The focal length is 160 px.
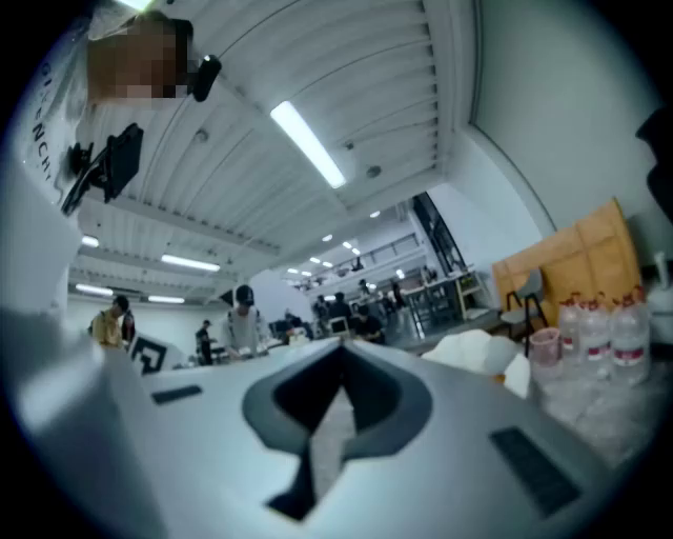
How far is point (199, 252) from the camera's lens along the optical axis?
2.701m

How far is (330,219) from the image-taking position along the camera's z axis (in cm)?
305.6

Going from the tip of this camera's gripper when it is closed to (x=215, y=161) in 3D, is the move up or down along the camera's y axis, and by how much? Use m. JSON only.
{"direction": "up", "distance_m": 1.204}

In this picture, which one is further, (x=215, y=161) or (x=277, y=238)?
(x=277, y=238)

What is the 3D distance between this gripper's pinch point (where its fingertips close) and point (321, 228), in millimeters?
3148

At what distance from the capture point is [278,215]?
2551 mm

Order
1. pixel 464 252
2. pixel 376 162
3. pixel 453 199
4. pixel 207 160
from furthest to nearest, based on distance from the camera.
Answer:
pixel 464 252 > pixel 453 199 > pixel 376 162 > pixel 207 160

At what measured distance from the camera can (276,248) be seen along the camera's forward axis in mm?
3562

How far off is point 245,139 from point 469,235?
11.891 feet

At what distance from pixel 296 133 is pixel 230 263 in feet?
8.878

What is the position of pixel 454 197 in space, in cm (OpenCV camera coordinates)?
(206.7, -121.3, 237.1)

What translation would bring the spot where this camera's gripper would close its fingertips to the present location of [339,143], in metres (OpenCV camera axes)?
(-0.008, -1.497, 1.518)

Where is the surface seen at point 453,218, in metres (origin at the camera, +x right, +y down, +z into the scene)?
(2.341, -0.951, 2.797)

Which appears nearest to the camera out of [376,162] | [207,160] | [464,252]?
[207,160]

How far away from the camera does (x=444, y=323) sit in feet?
7.927

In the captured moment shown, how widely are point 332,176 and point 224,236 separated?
2137mm

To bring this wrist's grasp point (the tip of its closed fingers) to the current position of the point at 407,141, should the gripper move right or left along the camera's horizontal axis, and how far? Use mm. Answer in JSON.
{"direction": "right", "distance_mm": 929}

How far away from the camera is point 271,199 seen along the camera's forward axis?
2.168m

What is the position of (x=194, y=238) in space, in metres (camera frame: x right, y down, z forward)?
(-2.711, -0.483, 2.296)

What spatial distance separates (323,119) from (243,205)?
63.92 inches

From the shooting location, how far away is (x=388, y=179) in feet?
7.978

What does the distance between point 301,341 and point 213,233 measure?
7.533ft

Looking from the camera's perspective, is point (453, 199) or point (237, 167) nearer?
point (237, 167)

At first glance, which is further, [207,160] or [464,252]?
[464,252]

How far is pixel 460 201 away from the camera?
7.379 feet

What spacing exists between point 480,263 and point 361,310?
234.0cm

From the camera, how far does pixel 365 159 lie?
1940 millimetres
